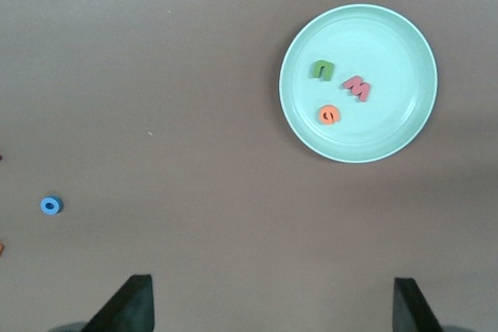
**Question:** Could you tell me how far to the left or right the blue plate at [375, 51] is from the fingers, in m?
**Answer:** right by 0.106

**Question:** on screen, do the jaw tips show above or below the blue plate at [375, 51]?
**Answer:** below

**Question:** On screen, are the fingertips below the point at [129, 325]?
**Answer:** no

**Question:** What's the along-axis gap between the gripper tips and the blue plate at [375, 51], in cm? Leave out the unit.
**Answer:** 37.2

